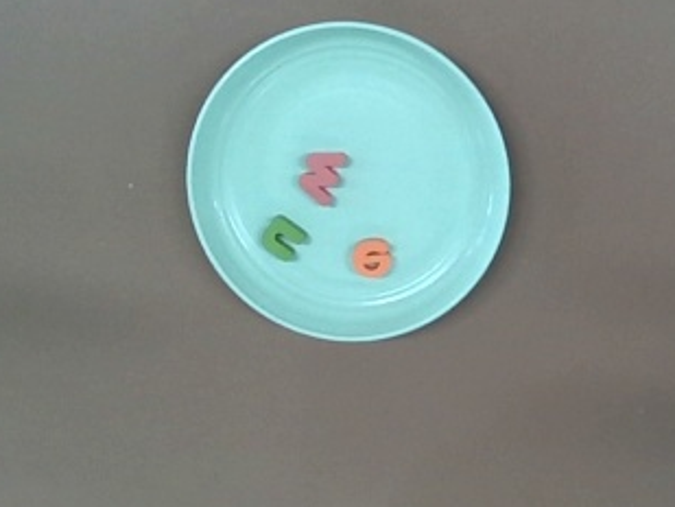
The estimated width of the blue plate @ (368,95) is 19.8 cm.
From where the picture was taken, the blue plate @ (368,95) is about 52.3 cm away.
